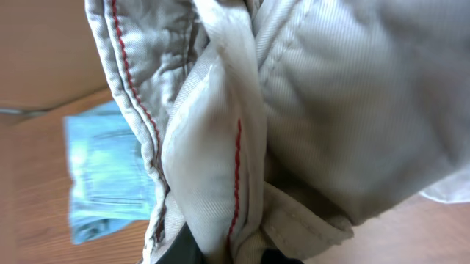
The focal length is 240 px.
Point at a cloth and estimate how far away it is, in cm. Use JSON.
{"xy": [113, 191], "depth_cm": 40.6}
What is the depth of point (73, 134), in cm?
45.3
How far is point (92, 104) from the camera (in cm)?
50.3
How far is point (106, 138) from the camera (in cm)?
42.6
